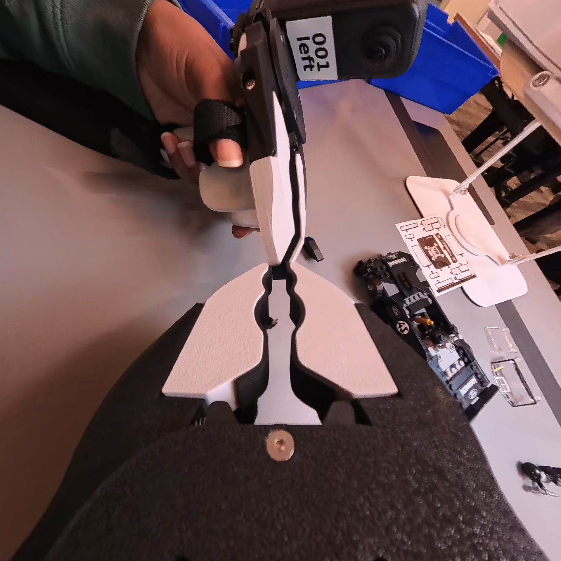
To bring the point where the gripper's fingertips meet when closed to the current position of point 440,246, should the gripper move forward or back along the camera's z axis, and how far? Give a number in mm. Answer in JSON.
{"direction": "forward", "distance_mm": 183}

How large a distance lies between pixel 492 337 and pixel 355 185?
26.3 cm

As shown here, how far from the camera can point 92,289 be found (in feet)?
0.532

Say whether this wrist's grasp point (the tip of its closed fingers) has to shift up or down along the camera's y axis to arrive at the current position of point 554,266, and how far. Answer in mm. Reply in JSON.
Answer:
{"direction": "up", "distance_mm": 99}

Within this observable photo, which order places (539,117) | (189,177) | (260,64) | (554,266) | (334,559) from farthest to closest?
(554,266) > (539,117) > (189,177) > (260,64) > (334,559)

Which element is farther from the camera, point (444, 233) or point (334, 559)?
point (444, 233)

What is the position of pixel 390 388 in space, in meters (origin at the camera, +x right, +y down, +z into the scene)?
(0.030, 0.030, 0.064)

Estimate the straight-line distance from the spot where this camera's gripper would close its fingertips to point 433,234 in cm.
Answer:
29.3

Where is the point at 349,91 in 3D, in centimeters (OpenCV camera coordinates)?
(12.7, -35.0, 43.5)

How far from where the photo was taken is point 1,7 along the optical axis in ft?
0.500

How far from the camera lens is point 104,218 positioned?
184 millimetres

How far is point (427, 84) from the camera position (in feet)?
1.637

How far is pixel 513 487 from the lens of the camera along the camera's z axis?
22.1 cm

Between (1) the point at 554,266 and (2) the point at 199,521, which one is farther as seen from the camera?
(1) the point at 554,266

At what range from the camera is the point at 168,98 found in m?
0.166

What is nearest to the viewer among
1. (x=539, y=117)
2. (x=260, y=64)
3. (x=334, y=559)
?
(x=334, y=559)

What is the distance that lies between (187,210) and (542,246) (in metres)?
3.275

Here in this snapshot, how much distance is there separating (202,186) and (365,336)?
129 millimetres

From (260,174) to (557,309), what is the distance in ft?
1.814

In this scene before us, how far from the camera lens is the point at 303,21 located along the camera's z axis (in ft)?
0.472

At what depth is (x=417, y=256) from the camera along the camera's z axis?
310mm

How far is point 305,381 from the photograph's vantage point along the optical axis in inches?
2.75

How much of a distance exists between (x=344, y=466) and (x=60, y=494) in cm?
5.6

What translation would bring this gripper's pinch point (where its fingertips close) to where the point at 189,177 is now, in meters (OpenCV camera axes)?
(-0.070, -0.071, 0.037)

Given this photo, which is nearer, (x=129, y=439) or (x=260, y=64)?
(x=129, y=439)

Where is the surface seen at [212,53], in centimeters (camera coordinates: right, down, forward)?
(-4.0, -13.4, 14.0)

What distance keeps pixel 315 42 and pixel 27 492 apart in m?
0.301
